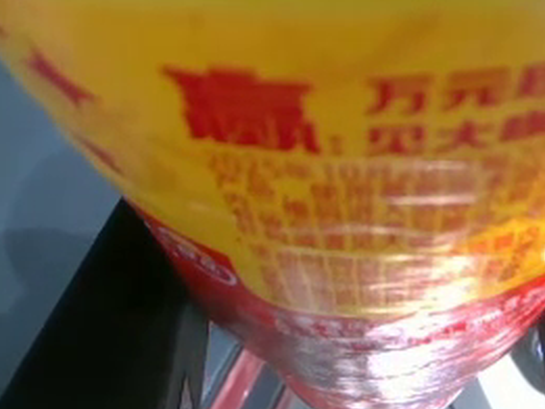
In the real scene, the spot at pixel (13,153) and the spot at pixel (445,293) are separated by 27 centimetres, point to point.
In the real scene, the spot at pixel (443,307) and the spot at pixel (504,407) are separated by 34 centimetres, point to point.
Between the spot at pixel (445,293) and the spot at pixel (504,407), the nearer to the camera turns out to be the spot at pixel (445,293).
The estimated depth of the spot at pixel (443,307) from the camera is 7 centimetres.
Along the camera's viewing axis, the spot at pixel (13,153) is 30 centimetres out.
